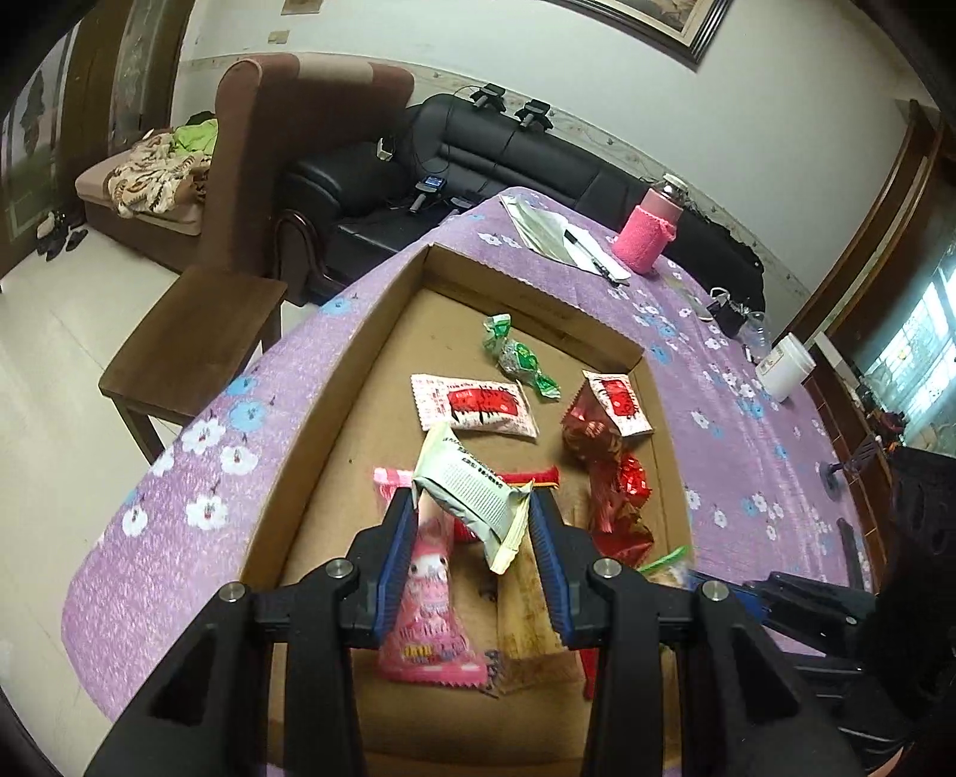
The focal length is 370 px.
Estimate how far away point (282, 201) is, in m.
1.016
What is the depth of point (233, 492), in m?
0.132
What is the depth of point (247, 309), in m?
0.563
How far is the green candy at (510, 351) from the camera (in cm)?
25.4
